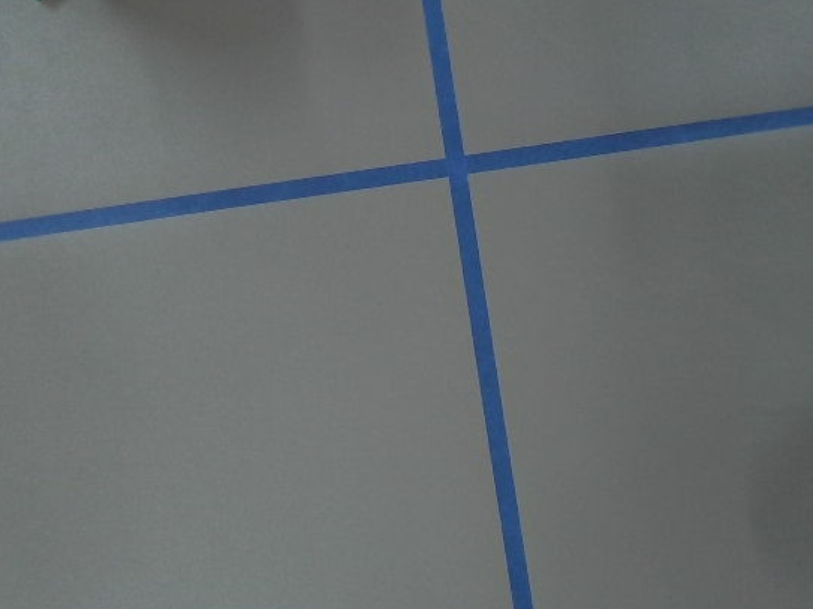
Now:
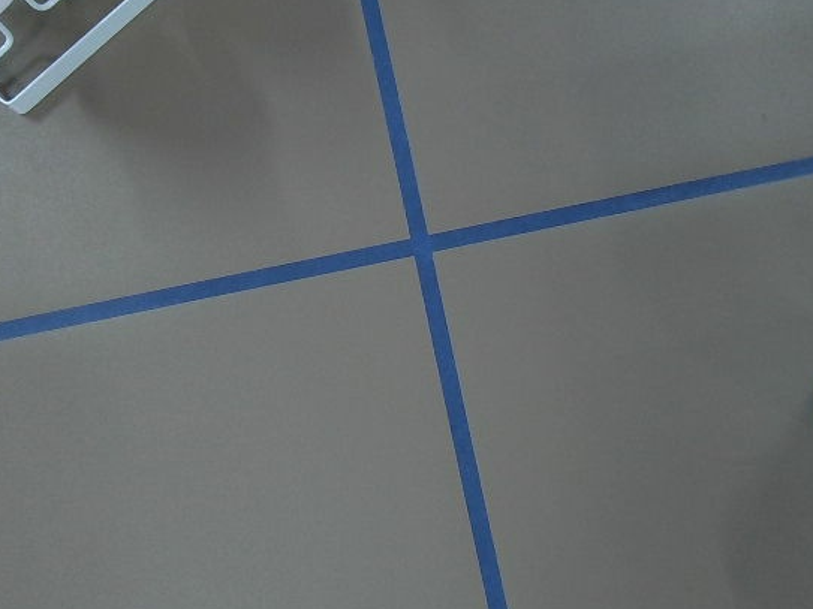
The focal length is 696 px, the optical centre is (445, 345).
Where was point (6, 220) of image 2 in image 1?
[17, 113]
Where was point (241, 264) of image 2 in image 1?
[265, 174]
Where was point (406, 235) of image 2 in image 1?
[441, 154]
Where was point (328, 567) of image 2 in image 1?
[342, 495]
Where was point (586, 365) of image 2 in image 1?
[621, 303]
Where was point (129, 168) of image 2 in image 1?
[149, 64]
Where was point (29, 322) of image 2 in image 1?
[38, 223]
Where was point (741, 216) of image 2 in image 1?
[795, 156]
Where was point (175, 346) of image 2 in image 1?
[192, 257]
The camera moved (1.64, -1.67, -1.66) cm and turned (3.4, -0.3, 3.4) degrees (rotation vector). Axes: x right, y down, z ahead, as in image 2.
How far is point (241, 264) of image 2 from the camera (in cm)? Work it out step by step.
Same point in image 1: (265, 174)
Lens distortion: small
Without the rotation = (265, 174) rotated by (-3.4, 0.3, -3.4) degrees = (263, 228)
Disparity in y = 228 - 264 = -36 px
Pixels from centre = 228 - 345 = -117 px
Depth = (focal length · move down - pixels from centre · move ahead) / disparity = (696 · (-1.67) - (-117) · (-1.66)) / (-36) = (-1162.32 - 194.22) / (-36) = -1356.54 / (-36) = 37.7 cm
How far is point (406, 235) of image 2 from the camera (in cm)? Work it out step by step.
Same point in image 1: (441, 154)
Lens distortion: small
Without the rotation = (441, 154) rotated by (-3.4, 0.3, -3.4) degrees = (435, 198)
Disparity in y = 198 - 235 = -37 px
Pixels from centre = 198 - 345 = -147 px
Depth = (focal length · move down - pixels from centre · move ahead) / disparity = (696 · (-1.67) - (-147) · (-1.66)) / (-37) = (-1162.32 - 244.02) / (-37) = -1406.34 / (-37) = 38.0 cm
